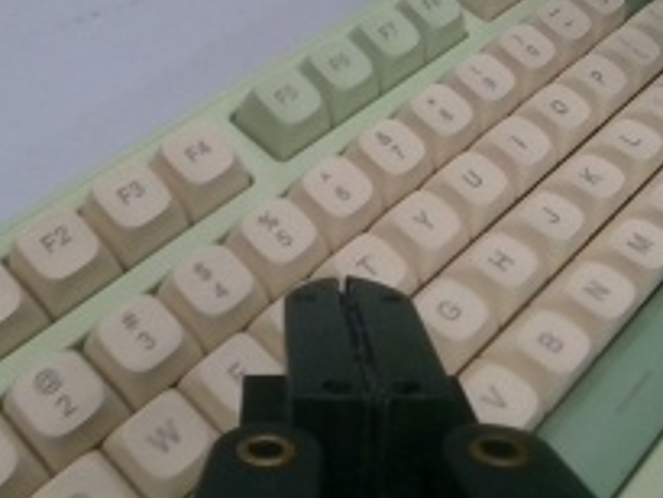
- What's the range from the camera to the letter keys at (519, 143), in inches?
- The distance between the lens and the letter keys at (519, 143) is 7.2in.
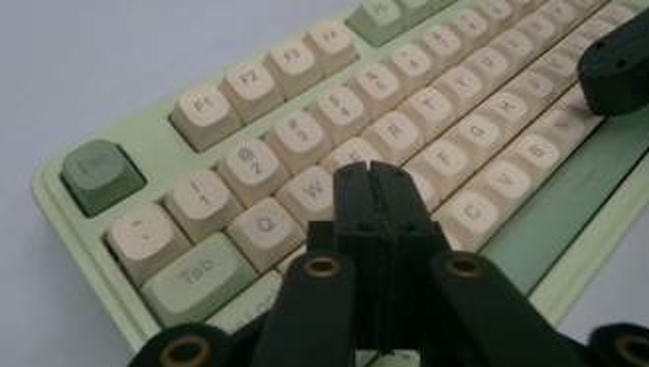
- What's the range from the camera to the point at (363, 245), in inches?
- The distance between the lens and the point at (363, 245) is 3.0in.
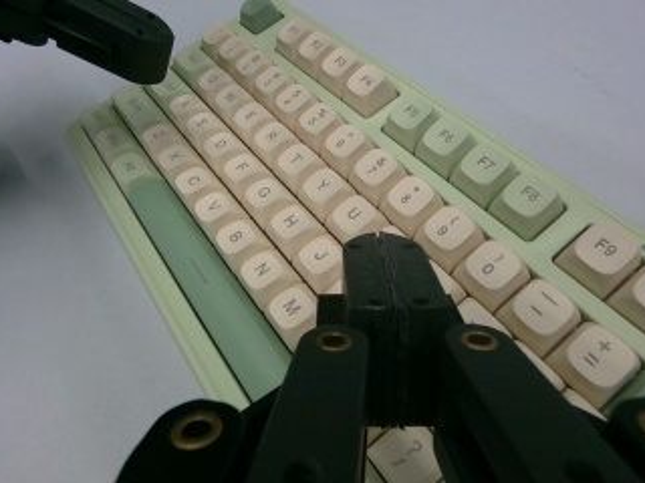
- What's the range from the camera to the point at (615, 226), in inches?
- The distance between the lens and the point at (615, 226) is 5.1in.
